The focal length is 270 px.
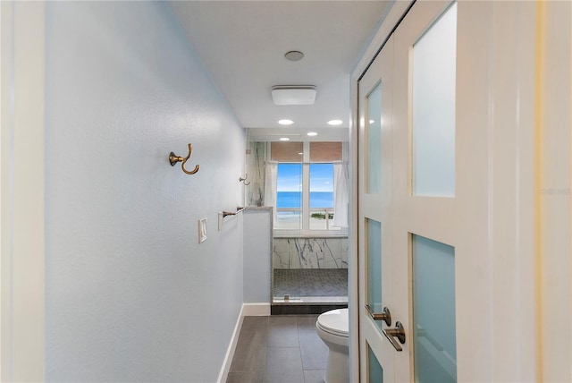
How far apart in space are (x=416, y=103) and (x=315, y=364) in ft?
7.22

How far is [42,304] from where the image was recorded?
486 millimetres

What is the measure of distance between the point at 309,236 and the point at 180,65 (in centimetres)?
358

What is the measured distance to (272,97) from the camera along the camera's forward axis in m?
2.06

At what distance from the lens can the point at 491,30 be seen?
20.9 inches

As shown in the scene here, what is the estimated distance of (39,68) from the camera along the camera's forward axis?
1.56ft

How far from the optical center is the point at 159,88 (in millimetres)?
985

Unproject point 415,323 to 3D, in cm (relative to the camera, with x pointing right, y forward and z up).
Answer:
(41, 88, -42)

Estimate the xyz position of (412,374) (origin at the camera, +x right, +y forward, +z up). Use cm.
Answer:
(40, 88, -58)

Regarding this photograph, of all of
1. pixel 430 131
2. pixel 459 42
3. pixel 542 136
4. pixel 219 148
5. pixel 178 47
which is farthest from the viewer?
pixel 219 148

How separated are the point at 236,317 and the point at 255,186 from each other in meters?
2.01

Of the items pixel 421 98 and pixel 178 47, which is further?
pixel 178 47

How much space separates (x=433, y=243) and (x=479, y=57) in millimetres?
473

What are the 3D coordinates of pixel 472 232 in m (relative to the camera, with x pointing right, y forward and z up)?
(0.40, 0.59, -0.09)

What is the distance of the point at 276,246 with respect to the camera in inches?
174

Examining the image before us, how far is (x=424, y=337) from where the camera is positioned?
838 millimetres

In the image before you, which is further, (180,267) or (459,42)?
(180,267)

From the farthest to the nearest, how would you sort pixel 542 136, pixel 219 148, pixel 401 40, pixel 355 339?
pixel 219 148
pixel 355 339
pixel 401 40
pixel 542 136

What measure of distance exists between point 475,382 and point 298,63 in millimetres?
1478

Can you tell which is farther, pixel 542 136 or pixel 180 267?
pixel 180 267

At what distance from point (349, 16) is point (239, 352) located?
258cm

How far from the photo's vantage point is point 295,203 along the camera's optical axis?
4.47 m

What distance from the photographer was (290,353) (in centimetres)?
241
